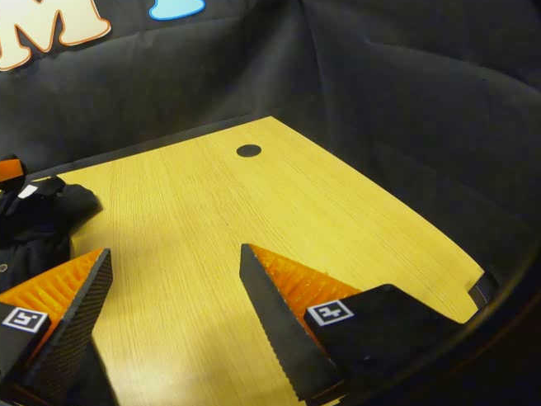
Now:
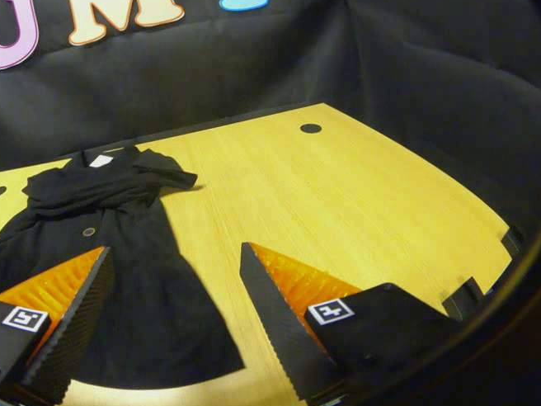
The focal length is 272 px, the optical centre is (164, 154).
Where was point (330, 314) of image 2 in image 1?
on the gripper
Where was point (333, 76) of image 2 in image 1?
[286, 83]
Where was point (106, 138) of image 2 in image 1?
[44, 163]
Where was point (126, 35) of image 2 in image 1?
[52, 56]
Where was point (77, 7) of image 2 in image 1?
[1, 30]
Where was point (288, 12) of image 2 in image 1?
[229, 16]
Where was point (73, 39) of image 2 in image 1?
[0, 64]
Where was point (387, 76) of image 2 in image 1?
[349, 79]
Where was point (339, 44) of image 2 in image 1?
[292, 47]
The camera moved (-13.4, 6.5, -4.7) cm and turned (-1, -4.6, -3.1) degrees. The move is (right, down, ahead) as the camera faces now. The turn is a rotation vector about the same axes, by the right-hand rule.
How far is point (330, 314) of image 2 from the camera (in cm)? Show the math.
In image 1: it moves with the camera, so can't triangulate
Depth by eye ≈ 6.3 cm
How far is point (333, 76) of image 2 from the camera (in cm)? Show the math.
In image 1: (286, 83)
Lens distortion: too large to triangulate
Depth by eye ≈ 83.2 cm
